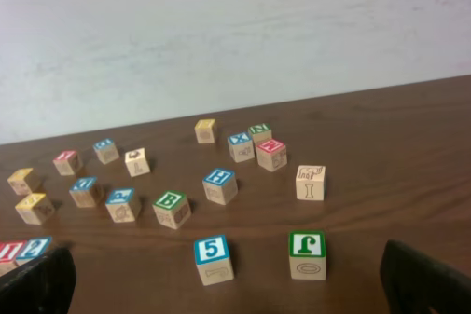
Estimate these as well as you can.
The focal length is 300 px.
Is the green block at 308,254 on the left or right of the gripper as seen in the photo?

right

What is the remaining forward travel for the fingers to reach the green block at 308,254? No need to be exact.

5 inches

